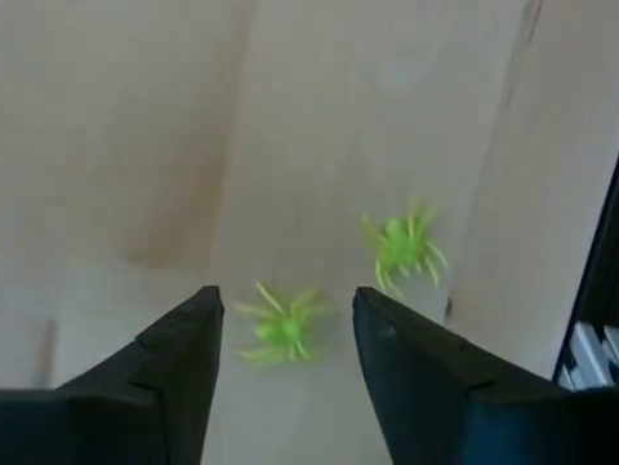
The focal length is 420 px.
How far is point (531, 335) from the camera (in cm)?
17.0
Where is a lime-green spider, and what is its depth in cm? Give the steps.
Position in the image: (408, 252)
Endpoints: (375, 257), (432, 243)
Apparent size = √((432 - 375)² + (257 - 243)²) = 59 px
Actual size ≈ 2.3 cm
Depth = focal length × actual size / apparent size = 420 × 2.3 / 59 = 16.4 cm
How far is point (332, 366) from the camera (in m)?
0.159
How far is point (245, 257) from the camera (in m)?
0.147
